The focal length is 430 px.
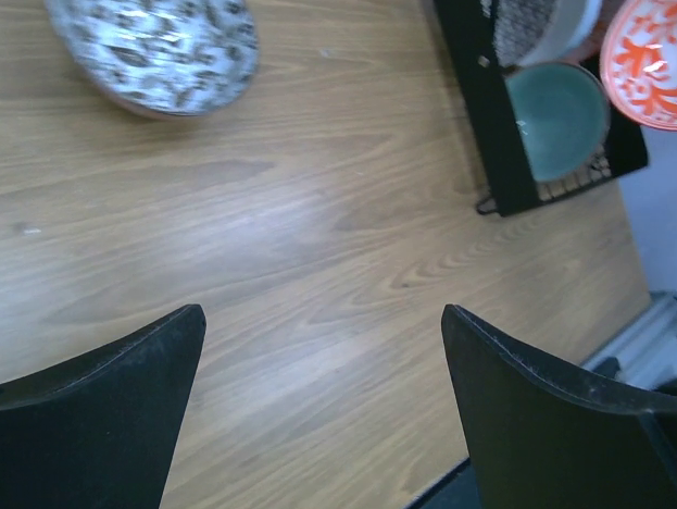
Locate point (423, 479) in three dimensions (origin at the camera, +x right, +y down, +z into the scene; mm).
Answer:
(77, 204, 380)

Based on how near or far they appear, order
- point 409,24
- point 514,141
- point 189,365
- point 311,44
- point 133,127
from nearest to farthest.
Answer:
point 189,365
point 133,127
point 311,44
point 514,141
point 409,24

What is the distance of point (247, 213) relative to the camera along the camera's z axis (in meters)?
0.328

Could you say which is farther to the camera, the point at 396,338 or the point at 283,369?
the point at 396,338

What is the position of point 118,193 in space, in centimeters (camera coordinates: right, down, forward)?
(-14.6, -4.1, 28.2)

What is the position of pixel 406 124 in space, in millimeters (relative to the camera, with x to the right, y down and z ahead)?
(69, -131, 432)

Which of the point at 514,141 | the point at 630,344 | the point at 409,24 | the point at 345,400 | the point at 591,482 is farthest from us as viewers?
the point at 630,344

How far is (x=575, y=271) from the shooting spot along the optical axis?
0.558 metres

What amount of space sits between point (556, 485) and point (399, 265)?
32.9cm

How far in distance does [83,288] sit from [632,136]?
660 mm

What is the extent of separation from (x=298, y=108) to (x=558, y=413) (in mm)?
340

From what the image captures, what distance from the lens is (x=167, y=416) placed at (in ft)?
0.392

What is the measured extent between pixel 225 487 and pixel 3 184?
9.40 inches

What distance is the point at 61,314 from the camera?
0.255 m

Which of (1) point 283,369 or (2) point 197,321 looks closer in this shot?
(2) point 197,321

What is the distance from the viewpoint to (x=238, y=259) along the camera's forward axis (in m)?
0.319

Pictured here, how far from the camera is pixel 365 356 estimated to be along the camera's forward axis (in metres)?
0.366

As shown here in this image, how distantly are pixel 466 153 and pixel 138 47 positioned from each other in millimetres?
335

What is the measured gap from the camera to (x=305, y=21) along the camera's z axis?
1.257ft

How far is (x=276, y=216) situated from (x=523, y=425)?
0.278m

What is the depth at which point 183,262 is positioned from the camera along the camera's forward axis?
0.975 ft

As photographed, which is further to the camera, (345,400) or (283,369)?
(345,400)

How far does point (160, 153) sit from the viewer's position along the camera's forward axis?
0.300 meters
